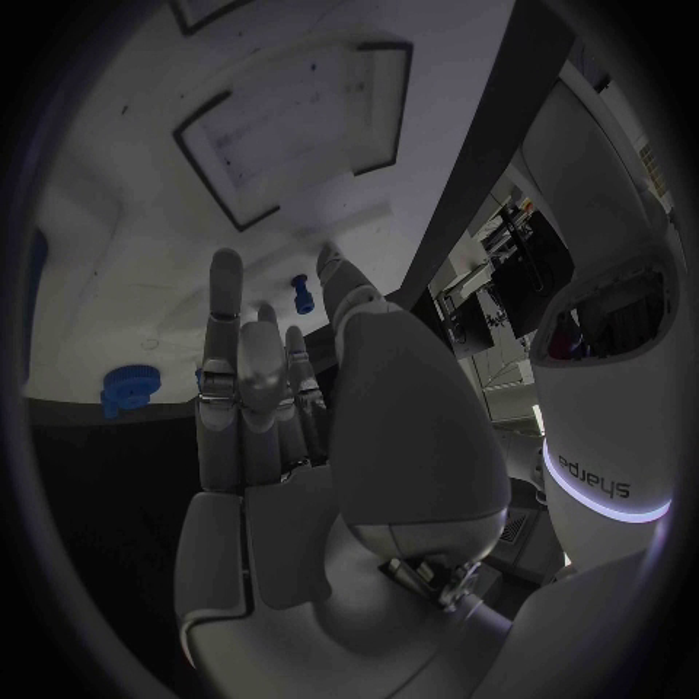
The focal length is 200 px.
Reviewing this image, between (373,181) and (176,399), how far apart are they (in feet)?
1.095

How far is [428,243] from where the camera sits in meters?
0.199

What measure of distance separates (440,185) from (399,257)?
8.0cm

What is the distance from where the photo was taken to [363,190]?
9.7 cm

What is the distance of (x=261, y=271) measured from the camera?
0.112 m

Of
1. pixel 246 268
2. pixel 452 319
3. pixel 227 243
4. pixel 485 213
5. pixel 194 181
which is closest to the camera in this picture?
pixel 194 181

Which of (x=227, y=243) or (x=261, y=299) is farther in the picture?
(x=261, y=299)

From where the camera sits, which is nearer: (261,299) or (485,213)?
(261,299)

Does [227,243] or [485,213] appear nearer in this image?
[227,243]

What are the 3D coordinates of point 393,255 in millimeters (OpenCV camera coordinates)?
(49, -75, 184)

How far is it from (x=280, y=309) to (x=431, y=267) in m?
0.233

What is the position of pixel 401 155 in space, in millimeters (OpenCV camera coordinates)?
(30, -83, 83)

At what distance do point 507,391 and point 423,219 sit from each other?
14.549ft

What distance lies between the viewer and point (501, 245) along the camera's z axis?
2117mm

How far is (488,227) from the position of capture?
82.8 centimetres

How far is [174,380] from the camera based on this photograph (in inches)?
6.98

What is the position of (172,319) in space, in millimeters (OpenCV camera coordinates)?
(-116, -16, 101)

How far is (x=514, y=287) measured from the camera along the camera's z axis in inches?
33.22

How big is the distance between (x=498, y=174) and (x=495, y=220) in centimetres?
102.7

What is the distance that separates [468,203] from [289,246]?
17.8 cm

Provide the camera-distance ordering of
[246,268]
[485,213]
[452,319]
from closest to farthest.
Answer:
[246,268] < [485,213] < [452,319]

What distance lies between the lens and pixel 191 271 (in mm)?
84

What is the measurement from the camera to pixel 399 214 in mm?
131
